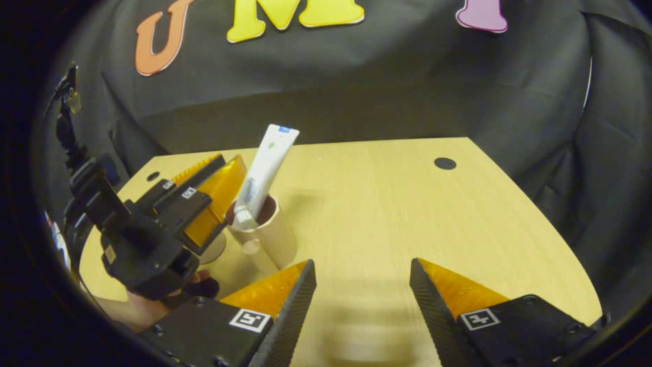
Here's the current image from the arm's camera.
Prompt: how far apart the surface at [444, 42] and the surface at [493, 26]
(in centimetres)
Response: 14.8 centimetres

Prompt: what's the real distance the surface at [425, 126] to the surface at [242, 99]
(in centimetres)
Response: 48.1 centimetres

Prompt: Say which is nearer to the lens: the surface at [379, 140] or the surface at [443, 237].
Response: The surface at [443, 237]

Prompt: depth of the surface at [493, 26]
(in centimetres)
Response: 27.1 centimetres

